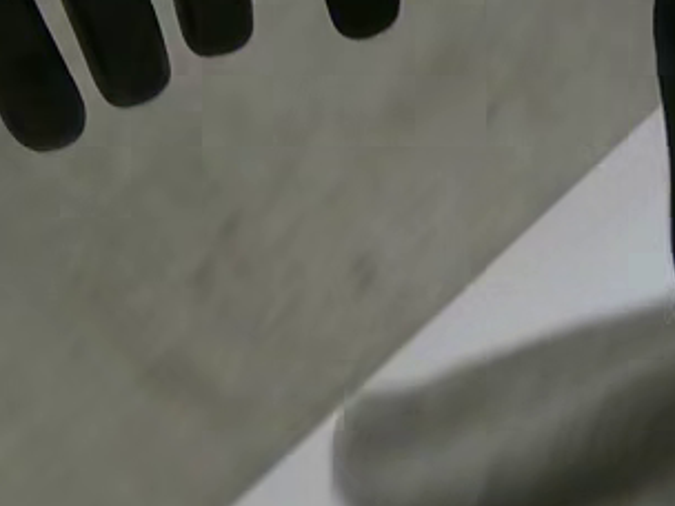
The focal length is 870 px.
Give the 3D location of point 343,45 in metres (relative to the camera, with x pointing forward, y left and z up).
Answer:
(0.753, -0.005, 0.179)

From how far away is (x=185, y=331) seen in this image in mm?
662

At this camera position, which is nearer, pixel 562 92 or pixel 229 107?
pixel 229 107

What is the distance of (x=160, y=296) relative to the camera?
2.155 feet

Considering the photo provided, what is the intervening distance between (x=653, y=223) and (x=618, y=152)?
0.852 ft

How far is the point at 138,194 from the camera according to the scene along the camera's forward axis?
0.66 metres

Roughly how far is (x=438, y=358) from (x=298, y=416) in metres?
0.13

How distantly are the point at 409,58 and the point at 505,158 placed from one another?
129mm

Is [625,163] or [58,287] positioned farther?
[625,163]

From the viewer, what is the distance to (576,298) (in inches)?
22.67

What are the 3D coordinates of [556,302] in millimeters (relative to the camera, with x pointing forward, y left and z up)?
(592, -149, -34)

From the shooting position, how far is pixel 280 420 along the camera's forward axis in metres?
0.69

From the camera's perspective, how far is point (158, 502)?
2.088ft

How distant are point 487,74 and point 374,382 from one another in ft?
1.03

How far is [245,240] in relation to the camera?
692 mm

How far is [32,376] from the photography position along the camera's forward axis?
611mm

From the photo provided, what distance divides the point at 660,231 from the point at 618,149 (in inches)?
11.40

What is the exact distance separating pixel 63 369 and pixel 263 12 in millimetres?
329

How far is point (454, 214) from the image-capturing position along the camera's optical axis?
0.78m

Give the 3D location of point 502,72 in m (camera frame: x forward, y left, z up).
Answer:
(0.824, -0.156, 0.171)

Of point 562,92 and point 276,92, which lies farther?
point 562,92
